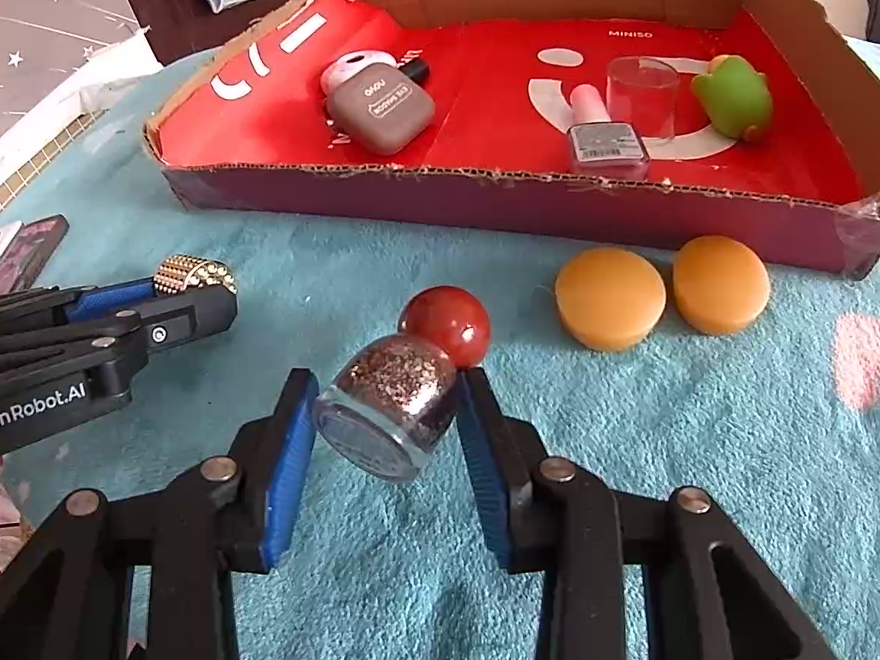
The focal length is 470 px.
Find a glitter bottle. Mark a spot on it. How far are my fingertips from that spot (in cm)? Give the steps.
Where the fingertips would meet: at (389, 392), depth ≈ 12.9 cm
Glitter bottle: at (392, 413), depth ≈ 9.9 cm
Forward = object depth - fingertip depth = 9.9 - 12.9 = -3.0 cm
Right of the fingertips ≈ 0.0 cm
Down from the fingertips ≈ -0.4 cm
Straight-line distance = √(forward² + right² + down²) = √((-3.0)² + 0.0² + (-0.4)²) = 3.0 cm
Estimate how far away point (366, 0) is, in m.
0.39
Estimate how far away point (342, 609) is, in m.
0.11
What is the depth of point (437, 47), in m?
0.35
